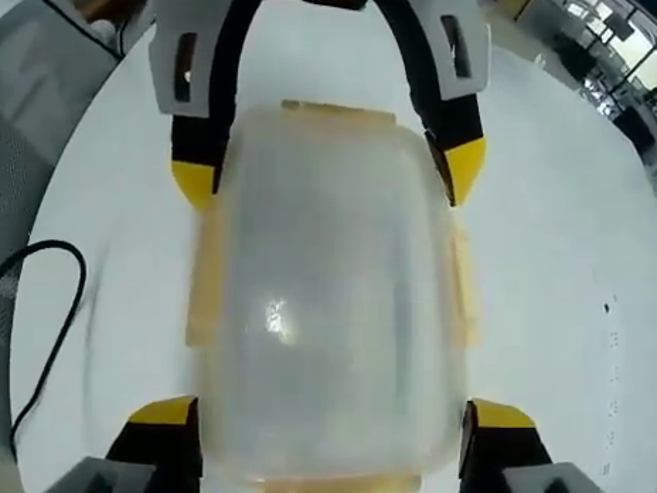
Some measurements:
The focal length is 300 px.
How far away from the viewer does the spot at (442, 478) sit in inches? Digits only. Answer: 5.9
How much further from the lens than the spot at (234, 199) is the spot at (306, 95) in inches? Digits only. Answer: 3.4
Depth to the spot at (381, 238), please. (in inches) Digits only. Answer: 6.6
